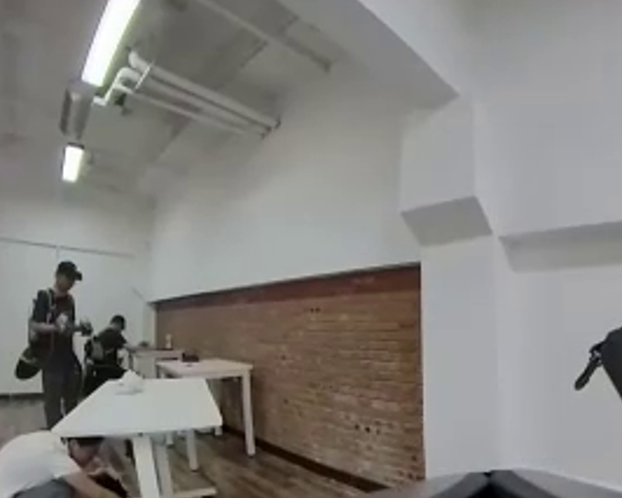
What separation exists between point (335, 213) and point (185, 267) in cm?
267.9

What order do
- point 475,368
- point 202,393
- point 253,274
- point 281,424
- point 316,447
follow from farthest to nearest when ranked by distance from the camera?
point 253,274, point 281,424, point 316,447, point 202,393, point 475,368

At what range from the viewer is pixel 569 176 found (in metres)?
1.151

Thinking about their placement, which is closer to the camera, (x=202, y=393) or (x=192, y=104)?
(x=202, y=393)

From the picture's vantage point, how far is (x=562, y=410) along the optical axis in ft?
3.665

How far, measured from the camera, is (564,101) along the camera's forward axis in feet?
3.982

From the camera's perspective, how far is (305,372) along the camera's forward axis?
2.513 m

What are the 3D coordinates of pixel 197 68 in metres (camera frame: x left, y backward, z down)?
(1.101, -3.322, -1.605)

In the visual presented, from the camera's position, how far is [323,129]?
2666 mm

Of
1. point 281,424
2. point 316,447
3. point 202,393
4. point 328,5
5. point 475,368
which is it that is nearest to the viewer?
point 328,5

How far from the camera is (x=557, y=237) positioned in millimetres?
1234

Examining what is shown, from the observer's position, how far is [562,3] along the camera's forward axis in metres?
1.290

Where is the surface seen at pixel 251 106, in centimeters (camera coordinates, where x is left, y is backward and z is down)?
(60.4, -348.4, -132.2)

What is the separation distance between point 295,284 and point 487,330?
169.5 centimetres

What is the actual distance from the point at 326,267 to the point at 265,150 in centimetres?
147.3

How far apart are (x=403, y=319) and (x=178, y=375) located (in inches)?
70.17

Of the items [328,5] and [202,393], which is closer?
[328,5]

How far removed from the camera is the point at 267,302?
10.004 feet

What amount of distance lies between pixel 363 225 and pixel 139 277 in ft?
15.517

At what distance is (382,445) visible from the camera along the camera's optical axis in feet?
6.061

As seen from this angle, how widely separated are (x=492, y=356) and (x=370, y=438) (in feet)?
3.424

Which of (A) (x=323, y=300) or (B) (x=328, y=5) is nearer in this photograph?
(B) (x=328, y=5)

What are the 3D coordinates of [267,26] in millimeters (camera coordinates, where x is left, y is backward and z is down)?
(400, -2512, -1558)
